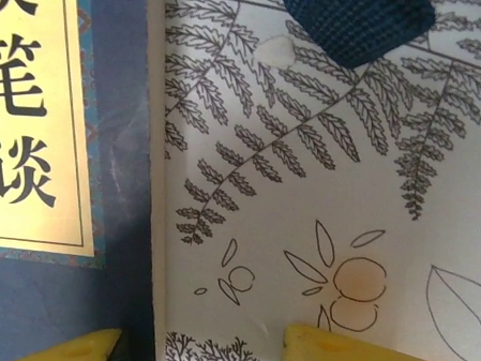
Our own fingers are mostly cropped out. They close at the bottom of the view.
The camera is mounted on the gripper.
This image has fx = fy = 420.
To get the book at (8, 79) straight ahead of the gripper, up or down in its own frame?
up
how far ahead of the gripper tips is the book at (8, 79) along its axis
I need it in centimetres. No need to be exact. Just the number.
1
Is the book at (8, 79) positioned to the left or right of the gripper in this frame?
left
